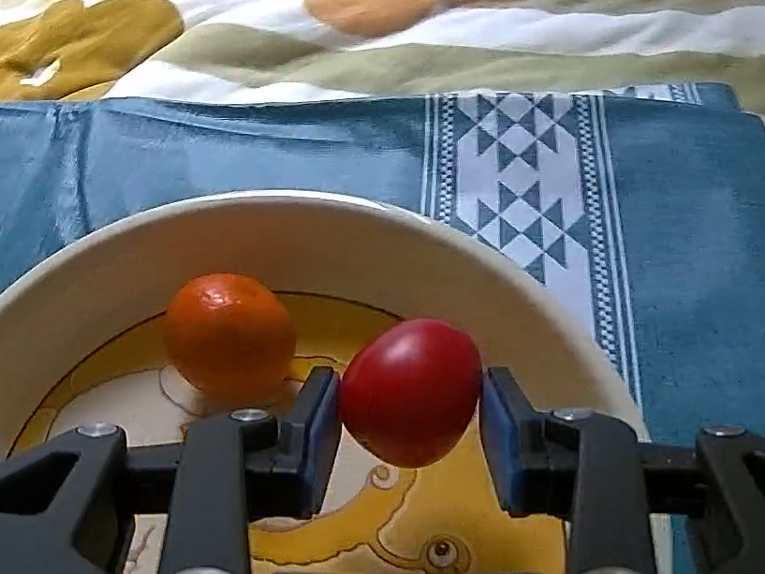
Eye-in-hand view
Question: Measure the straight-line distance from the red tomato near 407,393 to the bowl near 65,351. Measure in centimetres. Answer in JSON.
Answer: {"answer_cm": 12.6}

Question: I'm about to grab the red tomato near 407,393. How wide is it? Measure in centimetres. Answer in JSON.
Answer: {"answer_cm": 2.6}

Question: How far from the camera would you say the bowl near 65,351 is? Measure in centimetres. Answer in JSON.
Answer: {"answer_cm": 19.8}

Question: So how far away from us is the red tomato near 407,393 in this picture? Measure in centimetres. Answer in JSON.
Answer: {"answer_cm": 13.2}

